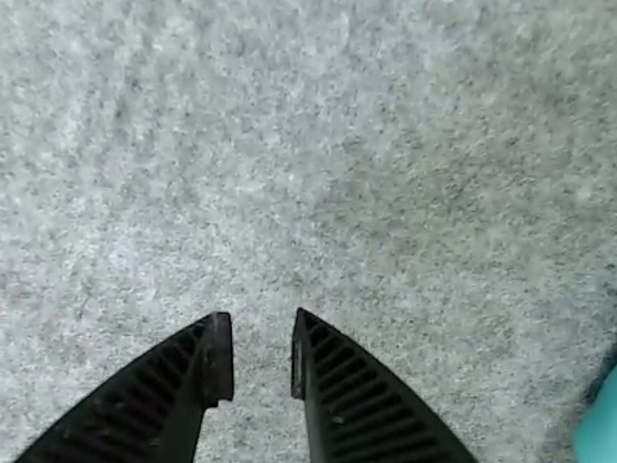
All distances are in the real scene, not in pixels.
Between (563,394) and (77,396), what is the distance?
0.500 ft

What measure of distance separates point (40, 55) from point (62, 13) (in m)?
0.012

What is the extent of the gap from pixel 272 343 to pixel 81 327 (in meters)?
0.057

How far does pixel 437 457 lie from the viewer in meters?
0.090

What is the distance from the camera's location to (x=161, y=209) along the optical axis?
0.157 meters

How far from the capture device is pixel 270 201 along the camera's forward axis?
15.8 cm

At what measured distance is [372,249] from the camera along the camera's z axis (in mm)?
167

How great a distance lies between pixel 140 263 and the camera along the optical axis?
0.534 feet

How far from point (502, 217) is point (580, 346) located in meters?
0.052

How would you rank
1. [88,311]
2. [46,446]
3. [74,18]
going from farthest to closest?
[88,311] > [74,18] > [46,446]

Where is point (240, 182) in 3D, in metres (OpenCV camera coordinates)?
(-0.018, -0.013, 0.155)

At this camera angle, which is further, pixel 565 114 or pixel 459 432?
pixel 459 432

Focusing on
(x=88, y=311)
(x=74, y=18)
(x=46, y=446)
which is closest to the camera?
(x=46, y=446)

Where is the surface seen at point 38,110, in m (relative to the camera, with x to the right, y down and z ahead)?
(-0.068, -0.030, 0.143)

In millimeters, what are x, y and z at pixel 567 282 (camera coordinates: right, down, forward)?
(73, 14, 176)

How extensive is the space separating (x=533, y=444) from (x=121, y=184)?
155mm

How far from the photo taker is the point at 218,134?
0.149 metres

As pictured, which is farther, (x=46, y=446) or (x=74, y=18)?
(x=74, y=18)

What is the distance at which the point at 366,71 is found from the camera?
0.480 ft

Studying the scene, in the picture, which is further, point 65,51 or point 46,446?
point 65,51

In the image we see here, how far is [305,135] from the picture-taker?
0.152 metres

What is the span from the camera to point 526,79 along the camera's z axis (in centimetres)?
15.1

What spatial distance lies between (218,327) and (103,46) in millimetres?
73
